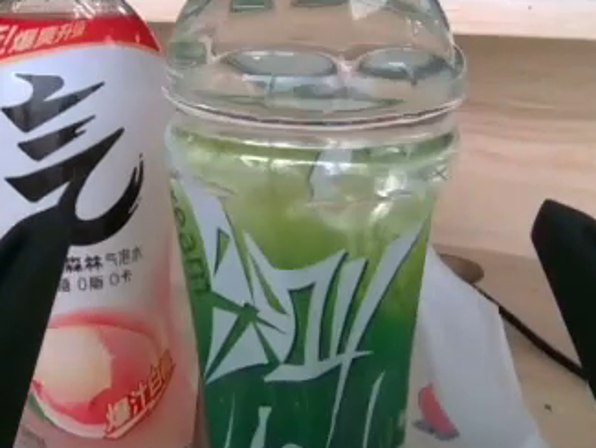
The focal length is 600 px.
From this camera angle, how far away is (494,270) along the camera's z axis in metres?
0.418

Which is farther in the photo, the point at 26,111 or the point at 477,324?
the point at 477,324

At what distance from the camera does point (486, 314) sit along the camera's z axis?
0.715 feet

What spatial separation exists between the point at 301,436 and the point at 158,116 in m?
0.100

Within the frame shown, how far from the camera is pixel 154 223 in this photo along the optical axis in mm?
188

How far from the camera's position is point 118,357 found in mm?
198

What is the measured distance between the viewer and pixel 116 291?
18.7 centimetres

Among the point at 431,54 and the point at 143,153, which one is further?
the point at 143,153

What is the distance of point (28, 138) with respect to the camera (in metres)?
0.158

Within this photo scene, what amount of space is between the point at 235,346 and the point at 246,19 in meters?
0.070

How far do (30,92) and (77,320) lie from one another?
74 millimetres

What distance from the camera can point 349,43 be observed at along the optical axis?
111 millimetres

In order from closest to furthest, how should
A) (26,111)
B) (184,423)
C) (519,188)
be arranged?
1. (26,111)
2. (184,423)
3. (519,188)

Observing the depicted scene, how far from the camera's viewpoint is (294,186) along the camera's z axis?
11.4 cm

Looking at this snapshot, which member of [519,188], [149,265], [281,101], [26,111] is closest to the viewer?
[281,101]

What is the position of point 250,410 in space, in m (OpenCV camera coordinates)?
(-0.012, 0.045, 0.143)

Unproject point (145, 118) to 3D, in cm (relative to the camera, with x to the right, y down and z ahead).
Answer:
(-4.4, -3.1, 17.2)

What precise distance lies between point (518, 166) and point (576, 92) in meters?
0.059

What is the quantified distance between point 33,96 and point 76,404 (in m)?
0.105

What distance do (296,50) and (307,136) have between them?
0.016m

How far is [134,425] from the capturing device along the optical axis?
8.23 inches

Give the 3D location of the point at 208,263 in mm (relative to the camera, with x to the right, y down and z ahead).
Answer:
(-20, 9, 129)

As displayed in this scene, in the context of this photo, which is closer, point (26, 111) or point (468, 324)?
point (26, 111)
